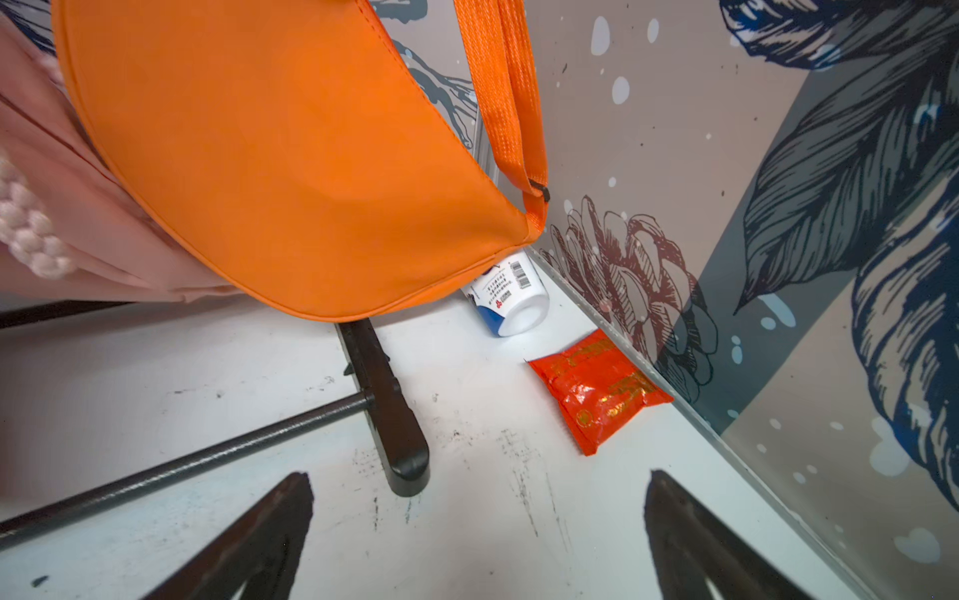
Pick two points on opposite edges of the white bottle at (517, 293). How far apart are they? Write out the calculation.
Physical size ≈ 6.2 cm
Edge pixels: (483, 318), (539, 278)
Size in pixels = √((539 − 483)² + (318 − 278)²) = 69 px
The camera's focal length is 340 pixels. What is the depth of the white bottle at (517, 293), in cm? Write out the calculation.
Depth = focal length × physical size / size in pixels = 340 × 6.2 / 69 = 30.6 cm
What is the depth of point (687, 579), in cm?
8.0
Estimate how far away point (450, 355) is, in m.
0.308
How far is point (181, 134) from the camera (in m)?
0.161
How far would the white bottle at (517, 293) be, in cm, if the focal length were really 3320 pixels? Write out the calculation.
Depth = focal length × physical size / size in pixels = 3320 × 6.2 / 69 = 298.3 cm
